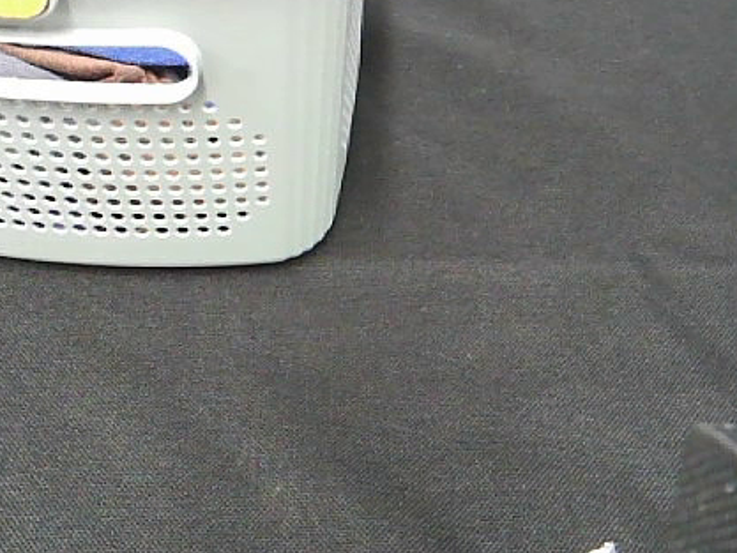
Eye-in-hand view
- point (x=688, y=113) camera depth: 567 mm
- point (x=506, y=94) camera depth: 573 mm
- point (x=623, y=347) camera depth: 446 mm
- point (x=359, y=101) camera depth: 561 mm
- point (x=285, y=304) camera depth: 452 mm
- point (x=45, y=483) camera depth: 382 mm
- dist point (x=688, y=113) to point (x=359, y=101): 209 mm
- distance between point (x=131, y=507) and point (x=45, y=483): 41 mm
